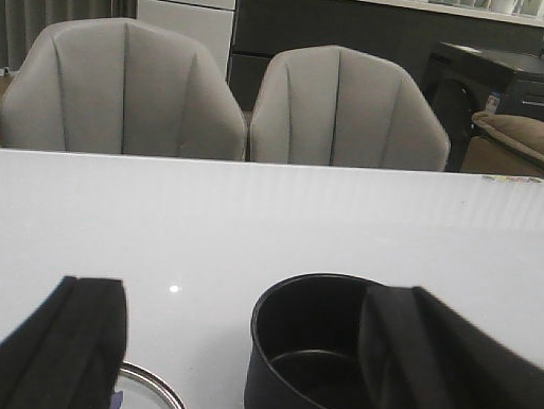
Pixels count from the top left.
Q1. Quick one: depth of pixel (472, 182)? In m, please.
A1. roughly 1.03 meters

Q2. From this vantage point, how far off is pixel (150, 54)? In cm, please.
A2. roughly 112 centimeters

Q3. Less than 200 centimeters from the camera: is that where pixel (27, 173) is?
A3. yes

